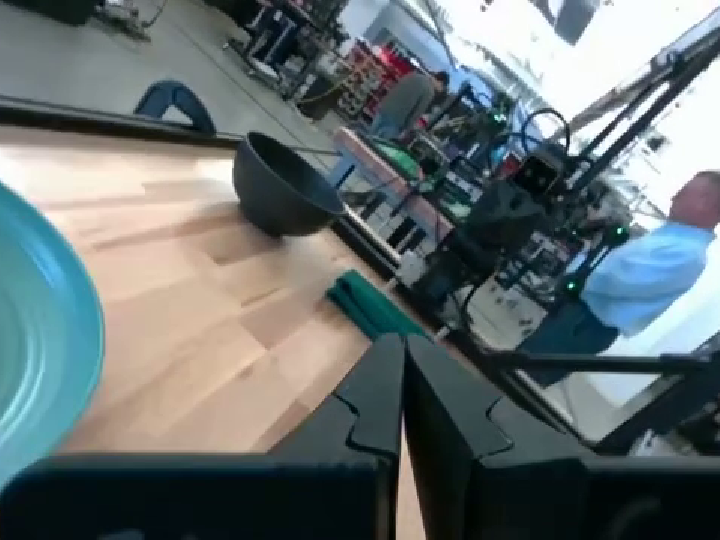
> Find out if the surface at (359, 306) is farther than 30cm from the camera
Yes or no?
yes
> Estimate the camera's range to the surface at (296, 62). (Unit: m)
Depth: 4.892m.
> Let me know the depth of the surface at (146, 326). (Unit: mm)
I'd say 338mm.
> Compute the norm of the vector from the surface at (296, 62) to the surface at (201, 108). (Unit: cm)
About 467.5cm, straight-line.
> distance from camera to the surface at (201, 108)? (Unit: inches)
Its depth is about 24.9in.
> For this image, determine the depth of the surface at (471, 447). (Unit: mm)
It's 61mm away.
